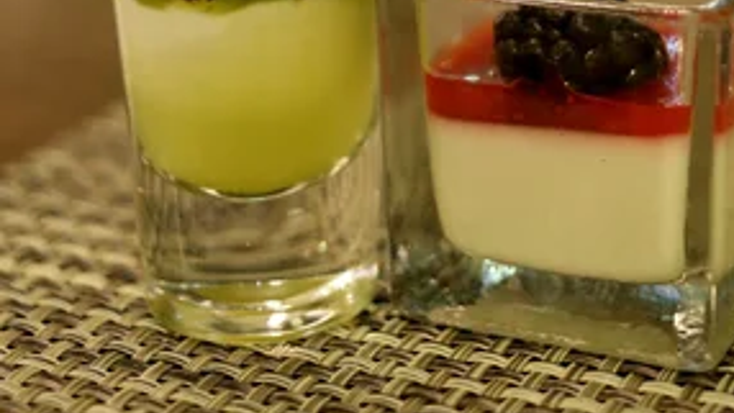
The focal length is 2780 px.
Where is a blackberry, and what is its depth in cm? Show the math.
Location: (578, 44)
Edge pixels: (494, 37), (665, 55)
Apparent span = √((665 − 494)² + (55 − 37)²) = 172 px
True span ≈ 2.4 cm
Depth = focal length × true span ÷ apparent span = 2780 × 2.4 ÷ 172 = 38.8 cm
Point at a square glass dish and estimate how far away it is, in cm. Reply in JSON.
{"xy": [596, 126], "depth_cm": 38.4}
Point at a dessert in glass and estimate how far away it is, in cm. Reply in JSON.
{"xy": [250, 52], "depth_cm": 39.2}
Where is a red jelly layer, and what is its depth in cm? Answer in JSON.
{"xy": [573, 111], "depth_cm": 38.5}
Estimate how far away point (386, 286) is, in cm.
40.4
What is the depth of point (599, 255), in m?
0.385
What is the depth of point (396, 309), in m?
0.397
